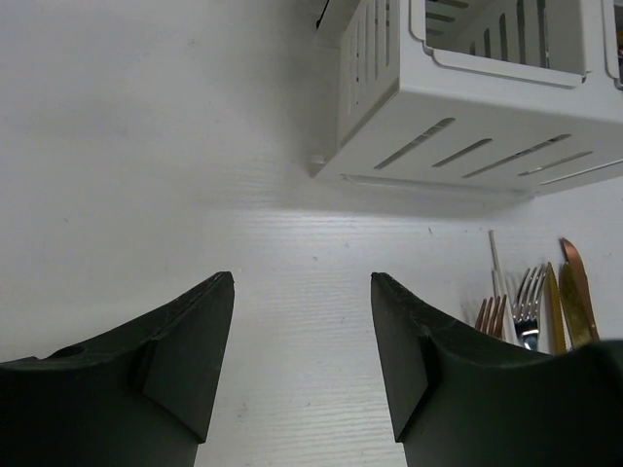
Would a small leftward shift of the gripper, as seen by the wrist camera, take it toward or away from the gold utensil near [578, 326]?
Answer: away from
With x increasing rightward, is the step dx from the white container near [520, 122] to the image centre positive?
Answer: no
